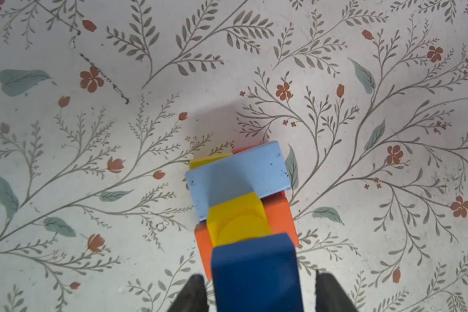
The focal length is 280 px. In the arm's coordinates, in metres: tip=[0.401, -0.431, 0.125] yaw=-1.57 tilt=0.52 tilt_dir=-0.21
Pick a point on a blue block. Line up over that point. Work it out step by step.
Blue block: at (253, 265)
Where the gripper would land: (262, 291)
Offset right in the picture ≈ -0.003 m
Offset up in the picture ≈ 0.008 m
Picture right, in the arm's axes = (cos(yaw), sin(yaw)) = (cos(-1.57), sin(-1.57)) = (0.001, -1.000)
Picture up, in the arm's axes = (-sin(yaw), cos(yaw)) = (1.000, 0.001)
Move = offset right × picture right + offset up × picture up = -0.003 × (0.001, -1.000) + 0.008 × (1.000, 0.001) = (0.008, 0.003) m
Goal = tip + move = (0.401, -0.431) + (0.008, 0.003) = (0.409, -0.428) m
Distance to move = √(0.008² + 0.003²) = 0.009 m
Already lined up (within 0.02 m)? 0.009 < 0.02, so yes
